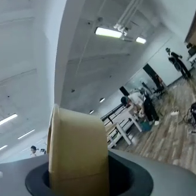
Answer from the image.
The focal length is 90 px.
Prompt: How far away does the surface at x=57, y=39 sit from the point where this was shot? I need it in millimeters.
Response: Estimated at 947 millimeters.

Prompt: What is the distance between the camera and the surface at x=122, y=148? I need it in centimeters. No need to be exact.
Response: It's about 239 centimeters away.

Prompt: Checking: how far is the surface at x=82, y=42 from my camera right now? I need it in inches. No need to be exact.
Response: That's 107 inches.

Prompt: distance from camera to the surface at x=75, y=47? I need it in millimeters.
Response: The camera is 2740 millimeters from the surface at x=75, y=47.

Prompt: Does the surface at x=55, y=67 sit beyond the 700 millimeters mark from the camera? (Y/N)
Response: Y

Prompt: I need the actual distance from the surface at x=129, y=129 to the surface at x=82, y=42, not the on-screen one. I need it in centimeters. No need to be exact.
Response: Straight line: 370 centimeters.

